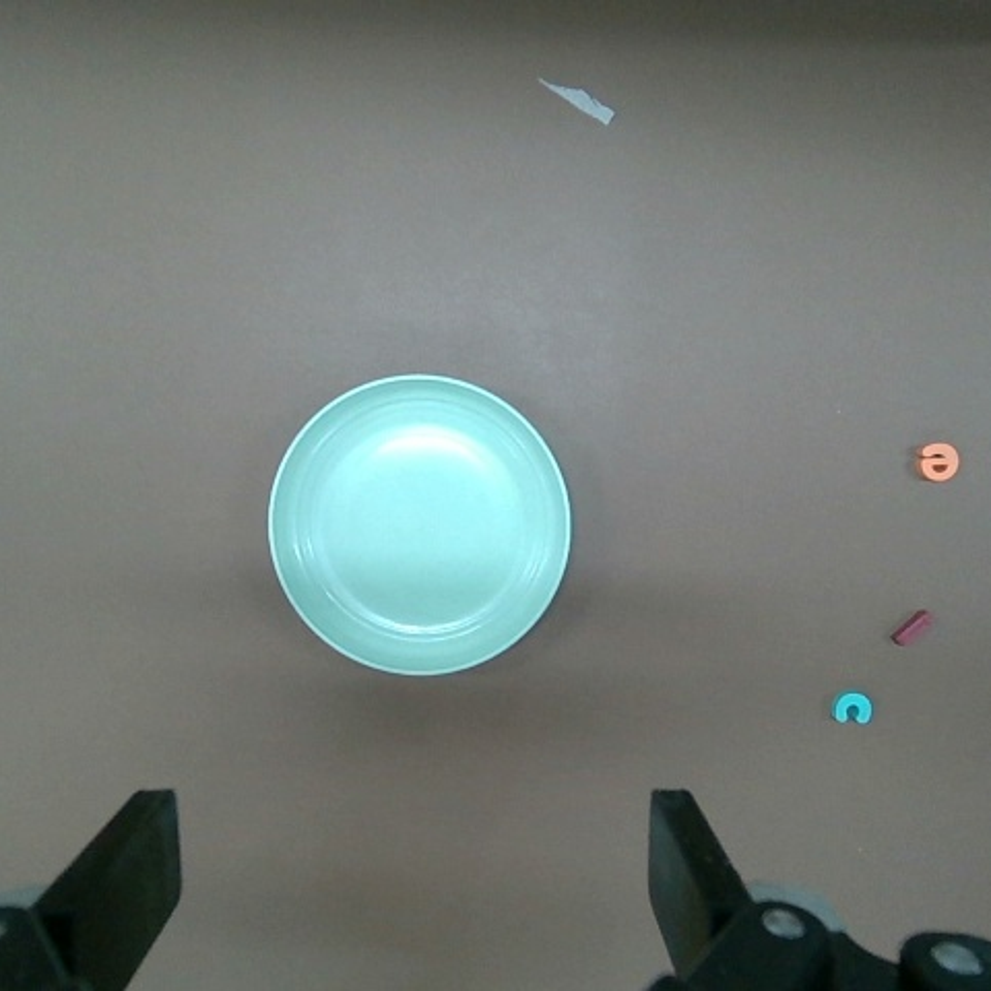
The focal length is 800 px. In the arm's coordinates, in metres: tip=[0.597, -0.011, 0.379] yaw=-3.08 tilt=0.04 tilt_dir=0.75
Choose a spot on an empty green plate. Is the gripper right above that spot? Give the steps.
Empty green plate: pixel (418, 521)
Where the gripper would land: (471, 532)
Offset right in the picture ≈ -0.035 m
Offset up in the picture ≈ 0.007 m
Picture right, in the arm's axes = (cos(yaw), sin(yaw)) = (cos(-3.08), sin(-3.08)) = (-0.998, -0.062)
Picture up, in the arm's axes = (-sin(yaw), cos(yaw)) = (0.062, -0.998)
Move = offset right × picture right + offset up × picture up = -0.035 × (-0.998, -0.062) + 0.007 × (0.062, -0.998) = (0.035, -0.005) m
New position = tip + move = (0.597, -0.011) + (0.035, -0.005) = (0.632, -0.016) m
Distance to move = √(0.035² + (-0.005)²) = 0.035 m
Lined up (within 0.02 m)? 0.035 ≥ 0.02, so no
